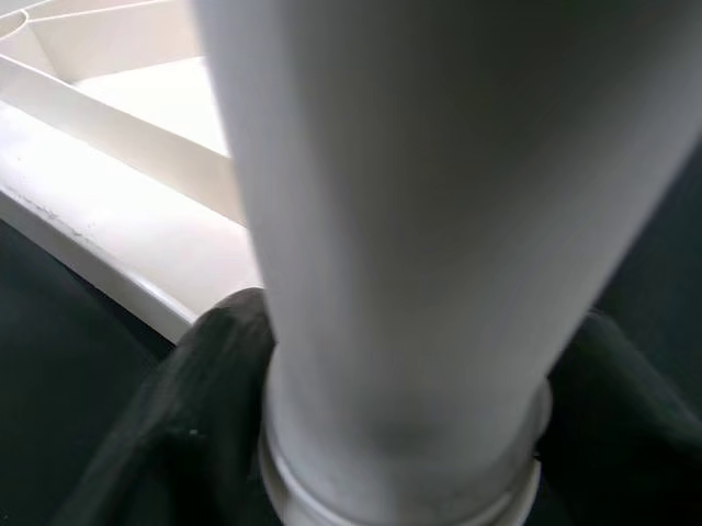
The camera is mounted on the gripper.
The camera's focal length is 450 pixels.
1. Estimate the distance from the camera to the point at x=389, y=266. Give it in centimeters. Don't use digits.
five centimetres
2. From the camera, how far is the point at x=160, y=250, in centimeters? Don't use digits.
eighteen centimetres
3. Now determine: the point at x=274, y=355 or the point at x=6, y=320, which is farther from the camera?
the point at x=6, y=320
4. distance camera the point at x=306, y=487
Give it in centimeters. Don't use digits.
six centimetres
5. how far away is the point at x=306, y=487 from the point at x=160, y=250
Give it in centimeters. Don't use digits.
fourteen centimetres
6. Is it the point at x=185, y=264 or the point at x=527, y=438 that's closer to the camera?
the point at x=527, y=438
7. How long would a straight line from the point at x=389, y=266 to the point at x=527, y=438 be, in centimeters? Don't use digits.
three centimetres
